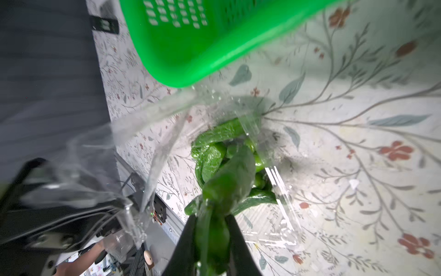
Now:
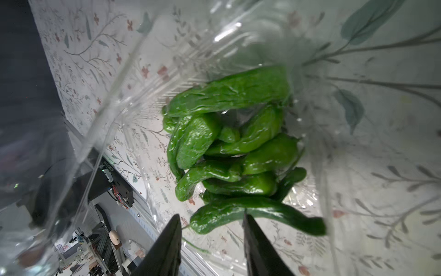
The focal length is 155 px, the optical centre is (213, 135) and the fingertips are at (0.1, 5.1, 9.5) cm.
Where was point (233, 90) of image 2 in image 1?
[228, 129]
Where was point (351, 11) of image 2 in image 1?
[281, 89]
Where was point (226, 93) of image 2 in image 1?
[224, 131]
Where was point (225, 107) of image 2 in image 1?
[225, 138]
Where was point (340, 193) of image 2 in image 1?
[302, 189]
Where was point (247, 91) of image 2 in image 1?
[235, 128]
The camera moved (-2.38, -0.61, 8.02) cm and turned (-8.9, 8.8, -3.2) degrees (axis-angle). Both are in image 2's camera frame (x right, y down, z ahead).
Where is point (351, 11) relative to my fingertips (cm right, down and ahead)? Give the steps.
Same point in image 1: (281, 89)
Lens distortion: small
With the camera's turn undone = (281, 89) rotated by (8.9, -8.8, 3.2) degrees = (260, 68)
Parallax in x = 260 − 351 = -91 px
Pixels from centre = 260 − 213 = 47 px
Depth = (focal length × move right − pixels from centre × move ahead) / parallax = (155 × (-2.38) − 47 × 8.02) / (-91) = (-368.9 − 376.94) / (-91) = -745.84 / (-91) = 8.2 cm
Right of the camera ≈ 7.4 cm
Down from the camera ≈ -6.1 cm
From the fingertips = (right, down, depth) − fingertips = (7.4, -6.1, 8.2) − (0.1, 5.1, 9.5) = (7.3, -11.2, -1.3) cm
Is that point where the fingertips would close? no
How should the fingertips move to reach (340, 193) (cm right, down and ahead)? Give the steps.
Same point in image 1: (302, 189)
Lens distortion: small
With the camera's turn undone = (302, 189) rotated by (8.9, -8.8, 3.2) degrees = (268, 164)
Parallax in x = 268 − 340 = -72 px
Pixels from centre = 268 − 213 = 55 px
Depth = (focal length × move right − pixels from centre × move ahead) / parallax = (155 × (-2.38) − 55 × 8.02) / (-72) = (-368.9 − 441.1) / (-72) = -810 / (-72) = 11.2 cm
Right of the camera ≈ 9.3 cm
Down from the camera ≈ 3.9 cm
From the fingertips = (right, down, depth) − fingertips = (9.3, 3.9, 11.2) − (0.1, 5.1, 9.5) = (9.2, -1.2, 1.7) cm
Is that point where the fingertips would close? no
